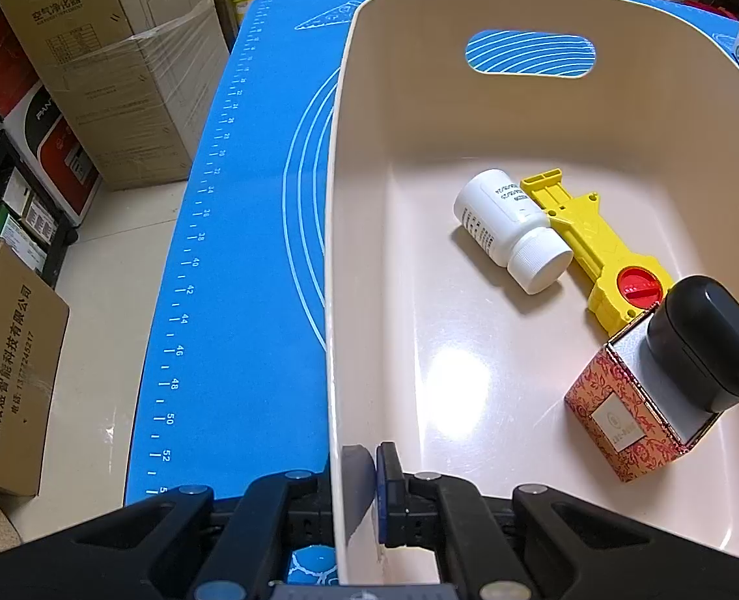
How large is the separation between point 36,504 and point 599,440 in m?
0.860

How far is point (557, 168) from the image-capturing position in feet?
0.964

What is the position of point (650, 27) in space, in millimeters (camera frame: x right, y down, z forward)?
(162, -163, 216)

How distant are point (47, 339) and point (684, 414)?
93.2 centimetres

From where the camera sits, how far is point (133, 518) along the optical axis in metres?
0.070

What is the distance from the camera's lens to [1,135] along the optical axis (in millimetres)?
681

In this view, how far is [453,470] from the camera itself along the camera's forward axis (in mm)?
203

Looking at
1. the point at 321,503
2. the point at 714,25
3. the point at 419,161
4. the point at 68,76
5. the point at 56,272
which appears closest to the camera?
the point at 321,503

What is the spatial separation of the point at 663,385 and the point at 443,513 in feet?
0.392

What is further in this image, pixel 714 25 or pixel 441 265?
pixel 714 25

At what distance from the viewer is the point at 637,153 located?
27.8cm

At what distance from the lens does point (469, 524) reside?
0.258ft

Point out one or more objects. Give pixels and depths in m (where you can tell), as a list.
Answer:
- blue mat (247,237): 0.287 m
- black case (706,344): 0.131 m
- beige plastic basket (364,250)
- red dial (640,287): 0.219 m
- white pill bottle (511,230): 0.234 m
- red patterned box (635,414): 0.165 m

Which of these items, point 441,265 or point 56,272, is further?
point 56,272

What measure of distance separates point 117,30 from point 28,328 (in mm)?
540

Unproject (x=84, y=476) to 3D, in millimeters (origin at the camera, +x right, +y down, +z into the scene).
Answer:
(-473, 282, 662)

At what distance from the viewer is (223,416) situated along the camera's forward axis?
0.227m

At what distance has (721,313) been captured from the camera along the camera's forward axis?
0.426ft
